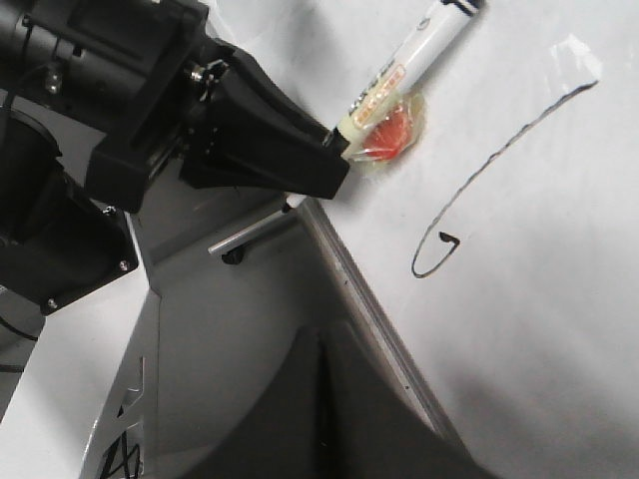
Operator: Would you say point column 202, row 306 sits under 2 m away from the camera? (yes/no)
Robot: yes
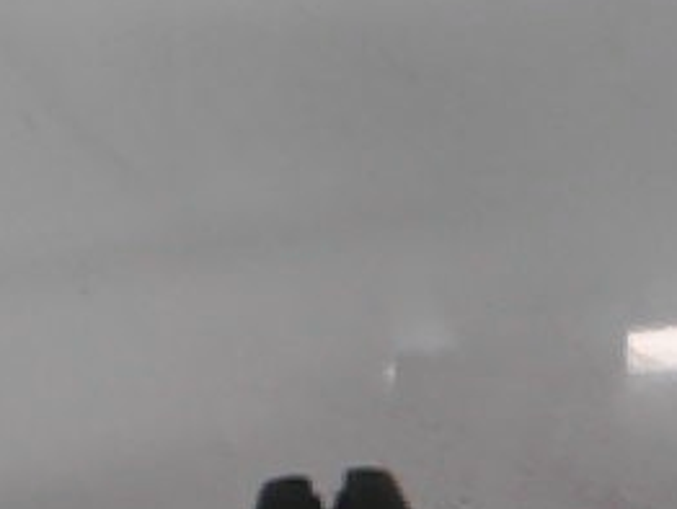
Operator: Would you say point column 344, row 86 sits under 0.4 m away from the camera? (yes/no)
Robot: yes
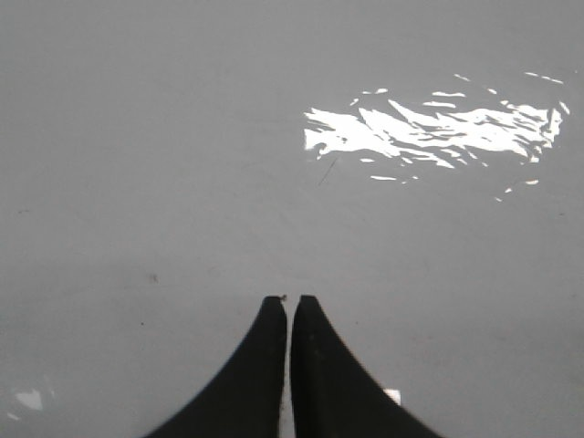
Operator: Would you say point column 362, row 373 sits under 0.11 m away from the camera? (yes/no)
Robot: yes
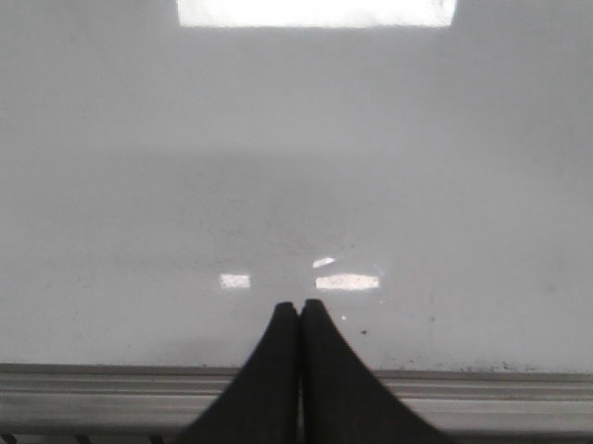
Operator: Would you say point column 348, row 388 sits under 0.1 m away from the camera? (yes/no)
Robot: yes
